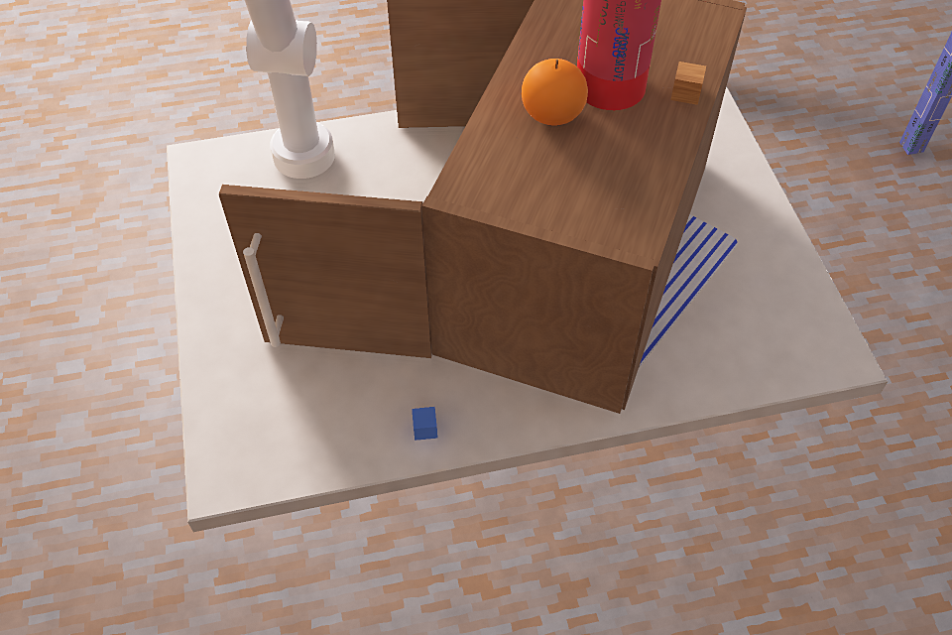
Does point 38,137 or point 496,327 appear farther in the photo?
point 38,137

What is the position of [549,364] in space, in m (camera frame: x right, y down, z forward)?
(0.083, 0.053, 1.114)

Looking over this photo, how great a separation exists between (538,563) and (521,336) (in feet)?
3.051

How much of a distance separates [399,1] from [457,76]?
0.464 ft

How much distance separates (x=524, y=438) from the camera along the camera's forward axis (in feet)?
3.684

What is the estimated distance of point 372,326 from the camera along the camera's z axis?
3.751 ft

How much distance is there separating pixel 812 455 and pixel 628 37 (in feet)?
4.304

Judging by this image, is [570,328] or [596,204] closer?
[596,204]

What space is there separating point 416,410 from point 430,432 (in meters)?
0.029

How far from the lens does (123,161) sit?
2529 mm

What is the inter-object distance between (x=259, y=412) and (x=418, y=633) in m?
0.840

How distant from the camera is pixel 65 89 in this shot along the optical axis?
8.810 feet

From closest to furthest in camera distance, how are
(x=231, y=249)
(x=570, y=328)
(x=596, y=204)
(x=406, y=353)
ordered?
(x=596, y=204)
(x=570, y=328)
(x=406, y=353)
(x=231, y=249)

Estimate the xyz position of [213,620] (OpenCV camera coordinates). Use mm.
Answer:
(-485, 560, 1840)

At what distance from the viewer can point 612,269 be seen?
3.104 ft

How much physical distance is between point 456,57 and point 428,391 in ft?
1.496

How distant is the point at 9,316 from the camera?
224.7 cm

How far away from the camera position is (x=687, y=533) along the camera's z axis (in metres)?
1.937

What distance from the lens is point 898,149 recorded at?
2.545 metres

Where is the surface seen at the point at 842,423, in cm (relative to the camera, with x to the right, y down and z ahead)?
(76.5, 22.0, 207.9)

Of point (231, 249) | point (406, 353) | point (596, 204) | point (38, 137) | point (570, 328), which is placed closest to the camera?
point (596, 204)

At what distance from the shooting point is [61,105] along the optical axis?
8.691 ft
